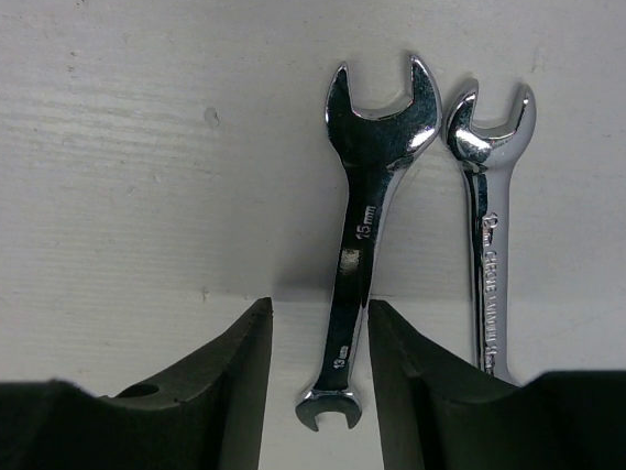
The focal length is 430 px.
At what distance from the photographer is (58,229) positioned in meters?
0.142

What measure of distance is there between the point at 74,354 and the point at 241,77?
132mm

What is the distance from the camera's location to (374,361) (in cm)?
12.9

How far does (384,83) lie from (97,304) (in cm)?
12.6

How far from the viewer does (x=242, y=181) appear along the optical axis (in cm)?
13.2

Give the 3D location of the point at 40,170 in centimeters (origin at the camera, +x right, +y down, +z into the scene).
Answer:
(-8.2, -1.9, 13.1)

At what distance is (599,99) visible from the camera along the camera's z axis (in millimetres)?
117

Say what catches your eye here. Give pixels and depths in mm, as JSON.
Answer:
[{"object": "spanners", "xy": [354, 262], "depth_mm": 145}, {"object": "bigger spanner", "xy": [365, 211], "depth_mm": 133}]

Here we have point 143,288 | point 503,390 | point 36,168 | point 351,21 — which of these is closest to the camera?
point 503,390

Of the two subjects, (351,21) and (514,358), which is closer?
(351,21)

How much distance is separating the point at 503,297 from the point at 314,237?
0.072 m

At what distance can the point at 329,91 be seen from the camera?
0.116 m

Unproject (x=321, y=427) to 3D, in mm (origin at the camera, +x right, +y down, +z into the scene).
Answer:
(4, 89, 197)

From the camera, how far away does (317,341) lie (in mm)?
168

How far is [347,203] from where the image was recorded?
0.135 metres

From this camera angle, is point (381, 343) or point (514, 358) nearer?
point (381, 343)

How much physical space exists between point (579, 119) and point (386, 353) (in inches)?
3.37

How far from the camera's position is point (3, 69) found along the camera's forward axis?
11.6 cm
